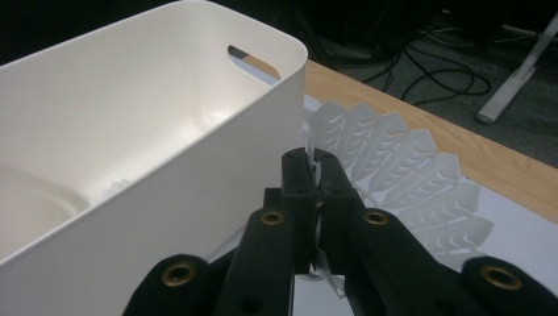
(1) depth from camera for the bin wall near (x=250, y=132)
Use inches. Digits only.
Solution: 7.7
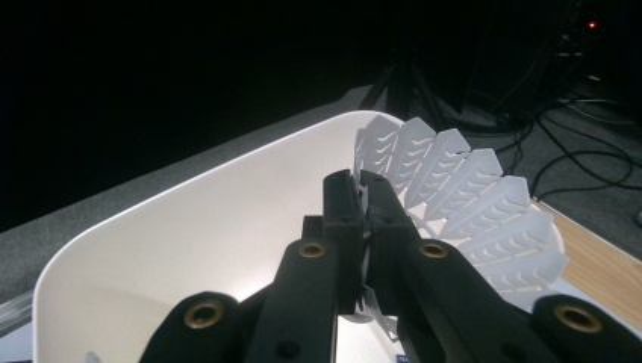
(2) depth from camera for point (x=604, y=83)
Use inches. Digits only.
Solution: 61.5
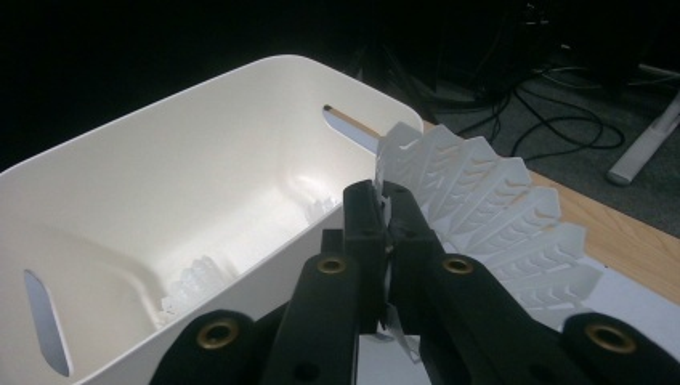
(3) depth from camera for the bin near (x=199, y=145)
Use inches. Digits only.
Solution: 12.4
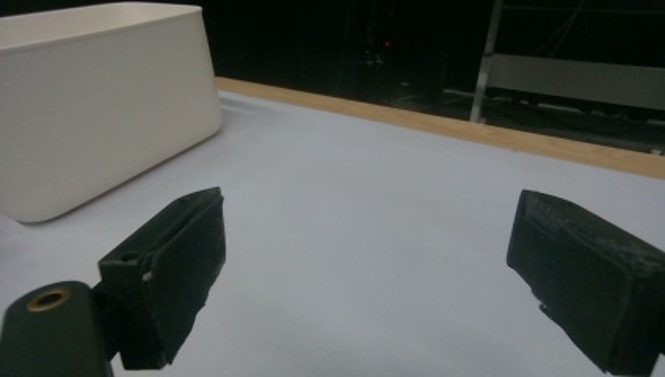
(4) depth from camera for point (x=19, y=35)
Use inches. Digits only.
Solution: 14.9
